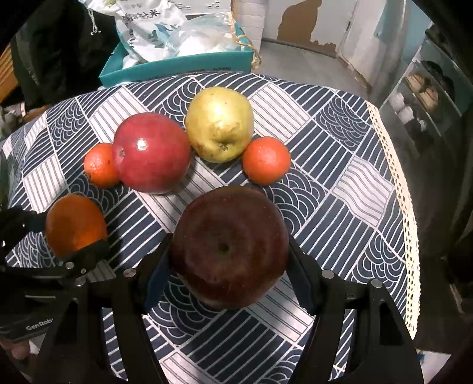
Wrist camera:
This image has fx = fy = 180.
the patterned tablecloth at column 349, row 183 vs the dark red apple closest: The dark red apple.
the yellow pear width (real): 5.9 centimeters.
